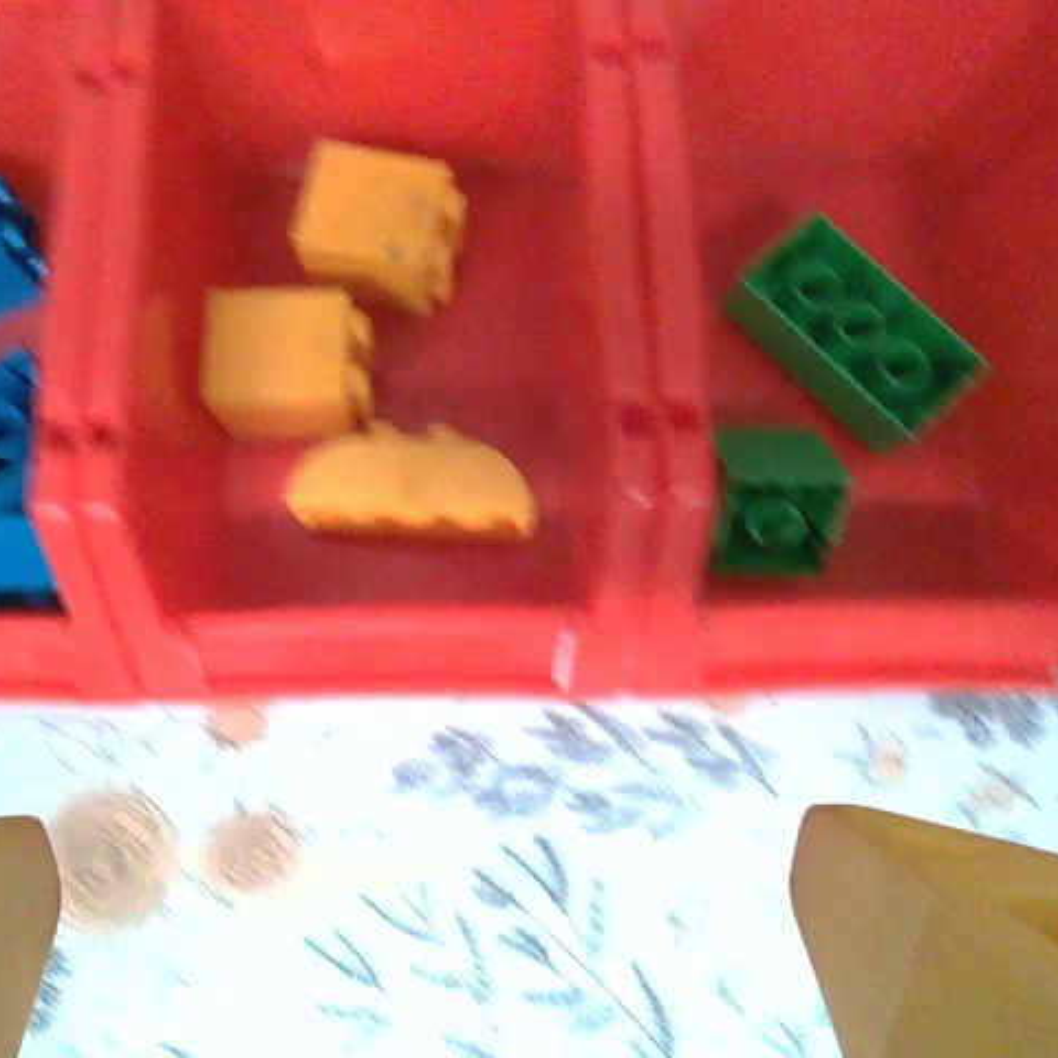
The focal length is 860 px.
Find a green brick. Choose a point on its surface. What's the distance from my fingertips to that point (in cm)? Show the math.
Where the fingertips would meet: at (427, 856), depth ~ 9.3 cm
Green brick: at (847, 331), depth ~ 24.1 cm
Ahead = object depth - fingertip depth = 24.1 - 9.3 = 14.8 cm
Right of the fingertips ~ 12.0 cm
Down from the fingertips ~ -9.1 cm
Total distance = sqrt(ahead**2 + right**2 + down**2) = sqrt(14.8**2 + 12.0**2 + (-9.1)**2) = 21.1 cm
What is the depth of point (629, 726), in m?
0.24
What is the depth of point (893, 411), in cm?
23.7
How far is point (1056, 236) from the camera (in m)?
0.21
